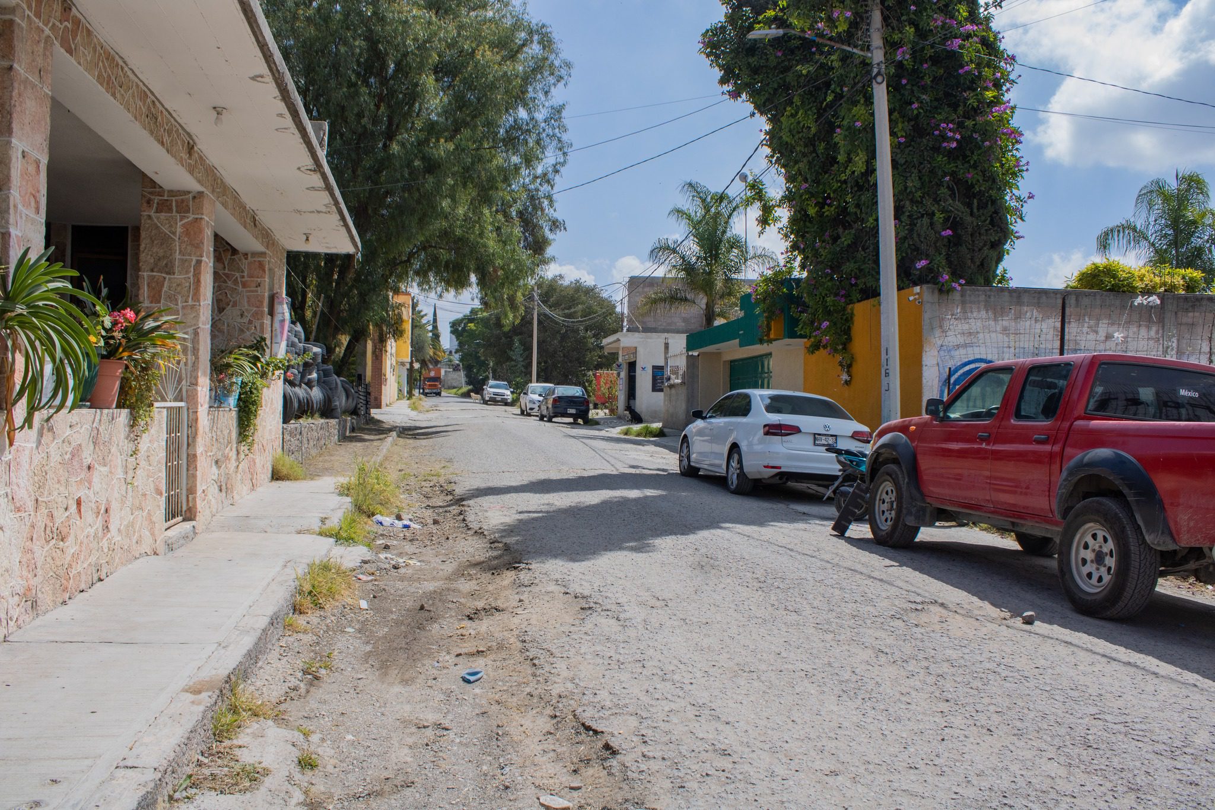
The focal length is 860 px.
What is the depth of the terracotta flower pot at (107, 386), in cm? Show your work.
Endpoints: (113, 359), (100, 409)
Real size ≈ 34.6 cm
Apparent size = √((113 - 100)² + (409 - 359)²) = 52 px
Depth = focal length × real size / apparent size = 860 × 34.6 / 52 = 572.2 cm
